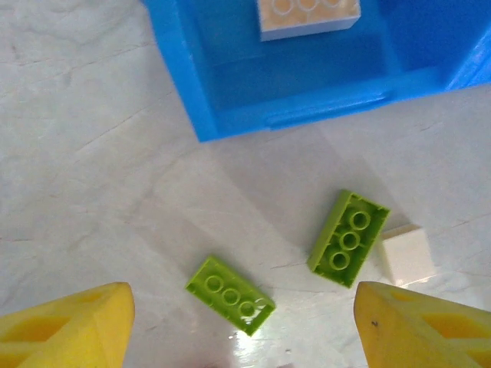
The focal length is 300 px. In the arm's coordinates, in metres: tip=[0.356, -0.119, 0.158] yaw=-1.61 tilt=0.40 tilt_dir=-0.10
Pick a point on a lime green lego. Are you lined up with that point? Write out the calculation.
Lime green lego: pixel (350, 233)
Spot straight below the gripper: (237, 220)
Error right in the picture ≈ 0.079 m
Error up in the picture ≈ -0.006 m
Picture right, in the arm's axes = (cos(yaw), sin(yaw)) = (cos(-1.61), sin(-1.61)) = (-0.039, -0.999)
Picture up, in the arm's axes = (-sin(yaw), cos(yaw)) = (0.999, -0.039)
Move = error right · picture right + error up · picture up = 0.079 · (-0.039, -0.999) + (-0.006) · (0.999, -0.039) = (-0.009, -0.079) m
Goal = tip + move = (0.356, -0.119) + (-0.009, -0.079) = (0.347, -0.198) m
Length of the move = √((-0.009)² + (-0.079)²) = 0.080 m
Lined up (within 0.02 m)? 0.080 ≥ 0.02, so no
